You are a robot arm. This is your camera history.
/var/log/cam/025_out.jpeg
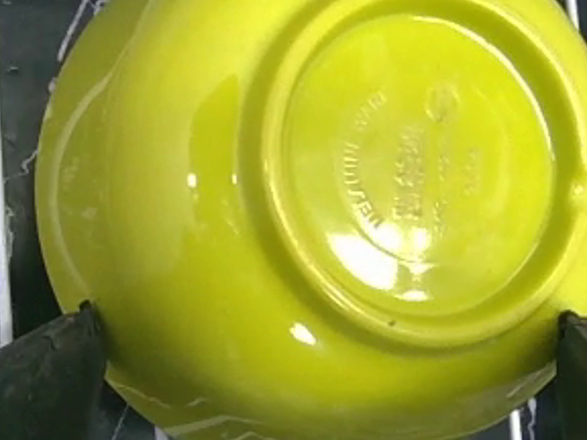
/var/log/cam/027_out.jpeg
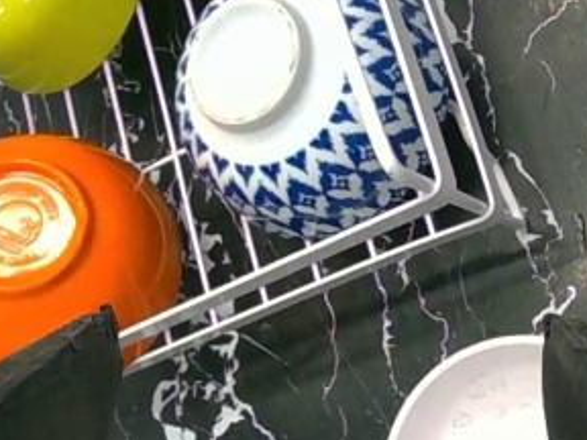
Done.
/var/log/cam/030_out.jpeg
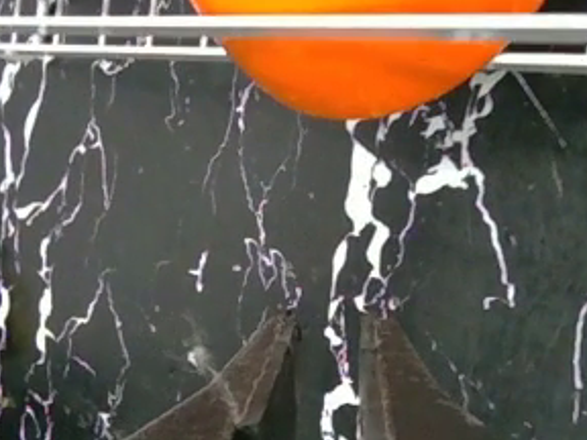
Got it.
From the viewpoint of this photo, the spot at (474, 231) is 11 in away.
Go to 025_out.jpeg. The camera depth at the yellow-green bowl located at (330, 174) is 5 in.
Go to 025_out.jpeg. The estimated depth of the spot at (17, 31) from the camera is 8 in.
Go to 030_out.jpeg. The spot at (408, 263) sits 11 in from the camera.
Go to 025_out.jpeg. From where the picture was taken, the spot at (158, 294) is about 5 in away.
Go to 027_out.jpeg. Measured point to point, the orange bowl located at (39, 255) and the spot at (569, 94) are 9 in apart.
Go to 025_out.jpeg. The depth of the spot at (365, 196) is 5 in.
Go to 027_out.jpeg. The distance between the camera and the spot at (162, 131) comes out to 18 in.
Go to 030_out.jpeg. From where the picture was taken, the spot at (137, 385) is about 15 in away.
